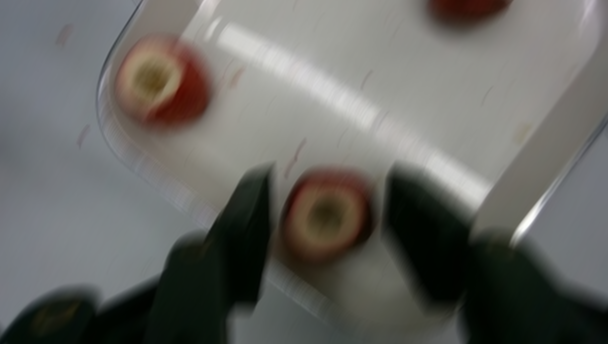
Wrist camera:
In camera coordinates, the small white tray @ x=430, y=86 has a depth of 113 mm.
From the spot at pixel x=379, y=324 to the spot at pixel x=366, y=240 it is 28 mm.
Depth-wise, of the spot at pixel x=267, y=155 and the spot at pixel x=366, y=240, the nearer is the spot at pixel x=366, y=240.
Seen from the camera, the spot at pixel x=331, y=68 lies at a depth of 119 mm.
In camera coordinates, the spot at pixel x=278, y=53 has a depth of 122 mm.
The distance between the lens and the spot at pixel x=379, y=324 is 100 mm.
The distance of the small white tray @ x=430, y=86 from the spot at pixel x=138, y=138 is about 112 mm.
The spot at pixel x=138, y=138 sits 120 mm from the camera.
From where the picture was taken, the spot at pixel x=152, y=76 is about 116 mm away.
